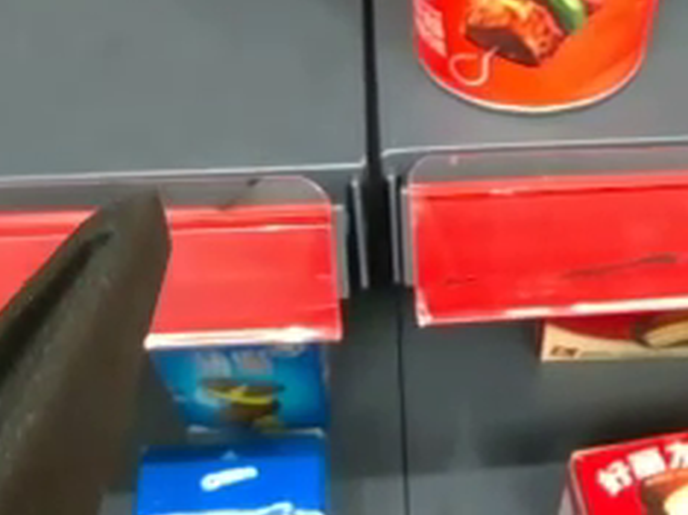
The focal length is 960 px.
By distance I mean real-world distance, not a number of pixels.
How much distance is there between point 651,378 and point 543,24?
0.39m

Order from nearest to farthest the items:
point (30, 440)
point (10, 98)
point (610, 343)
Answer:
point (30, 440) → point (10, 98) → point (610, 343)

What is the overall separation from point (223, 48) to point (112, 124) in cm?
3.7

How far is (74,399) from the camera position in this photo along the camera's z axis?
9.8 cm

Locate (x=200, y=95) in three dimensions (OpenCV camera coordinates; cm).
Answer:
(-3.7, -4.3, 26.0)

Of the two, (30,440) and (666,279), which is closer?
(30,440)

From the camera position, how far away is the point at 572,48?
0.22m

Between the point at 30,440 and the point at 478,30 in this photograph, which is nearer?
the point at 30,440

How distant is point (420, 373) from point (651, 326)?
141mm

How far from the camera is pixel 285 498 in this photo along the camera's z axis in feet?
1.44

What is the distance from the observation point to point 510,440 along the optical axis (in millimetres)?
547

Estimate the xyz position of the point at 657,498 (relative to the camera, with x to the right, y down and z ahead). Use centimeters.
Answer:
(14.7, 11.4, 43.4)

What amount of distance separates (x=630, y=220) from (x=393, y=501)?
0.34 m

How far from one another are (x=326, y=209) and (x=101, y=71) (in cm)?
7.9

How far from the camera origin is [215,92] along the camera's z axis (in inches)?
10.23

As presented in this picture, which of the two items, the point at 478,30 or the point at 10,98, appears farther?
the point at 10,98

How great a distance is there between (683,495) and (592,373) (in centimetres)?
14.0

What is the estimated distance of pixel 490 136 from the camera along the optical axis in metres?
0.24

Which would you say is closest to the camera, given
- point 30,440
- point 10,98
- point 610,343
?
point 30,440

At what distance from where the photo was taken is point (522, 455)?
541 millimetres

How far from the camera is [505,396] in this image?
0.56 m

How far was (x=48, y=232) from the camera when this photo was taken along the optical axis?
251mm

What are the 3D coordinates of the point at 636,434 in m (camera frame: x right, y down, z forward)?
(0.170, 0.103, 0.539)
